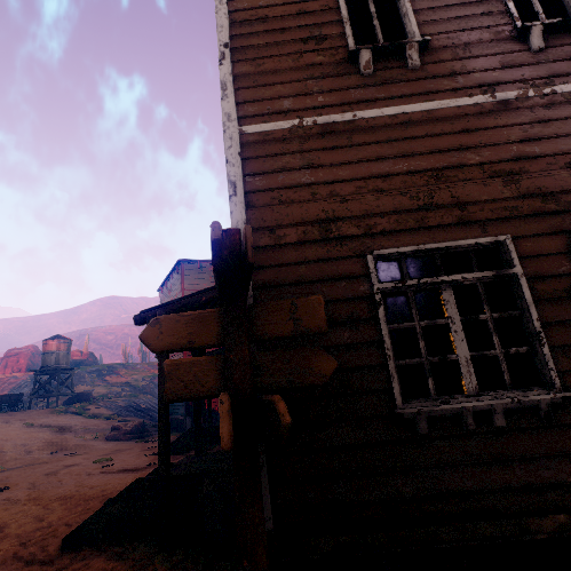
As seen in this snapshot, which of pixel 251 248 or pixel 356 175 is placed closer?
pixel 251 248

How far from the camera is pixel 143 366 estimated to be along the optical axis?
55.5 meters

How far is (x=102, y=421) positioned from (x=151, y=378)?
20645mm

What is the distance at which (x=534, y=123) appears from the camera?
4.05 metres

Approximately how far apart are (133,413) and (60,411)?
20.9ft

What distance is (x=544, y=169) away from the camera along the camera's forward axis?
3.91 meters

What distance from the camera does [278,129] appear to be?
411cm

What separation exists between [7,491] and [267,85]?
13.5m

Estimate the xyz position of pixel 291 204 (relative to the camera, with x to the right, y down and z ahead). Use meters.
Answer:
(0.05, -0.88, 3.88)

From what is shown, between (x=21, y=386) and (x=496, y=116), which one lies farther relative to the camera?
(x=21, y=386)

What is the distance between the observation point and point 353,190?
3.91m

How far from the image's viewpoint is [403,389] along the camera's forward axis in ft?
11.7

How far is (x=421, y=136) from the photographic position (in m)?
4.04

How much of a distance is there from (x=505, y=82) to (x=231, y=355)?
4.37 m

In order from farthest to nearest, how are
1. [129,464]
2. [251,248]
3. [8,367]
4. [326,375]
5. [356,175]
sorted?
[8,367], [129,464], [356,175], [326,375], [251,248]

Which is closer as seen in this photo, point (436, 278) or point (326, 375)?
point (326, 375)

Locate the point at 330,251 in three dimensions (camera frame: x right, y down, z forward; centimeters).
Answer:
(44, -36, 373)

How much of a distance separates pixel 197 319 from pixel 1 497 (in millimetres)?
11893

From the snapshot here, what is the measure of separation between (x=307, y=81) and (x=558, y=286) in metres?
3.45

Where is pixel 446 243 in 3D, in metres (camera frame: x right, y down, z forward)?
(1.59, -0.43, 3.69)

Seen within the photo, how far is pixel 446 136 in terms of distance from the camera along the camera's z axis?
159 inches

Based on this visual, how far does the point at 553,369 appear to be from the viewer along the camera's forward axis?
133 inches

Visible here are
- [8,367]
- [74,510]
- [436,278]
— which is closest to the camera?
[436,278]
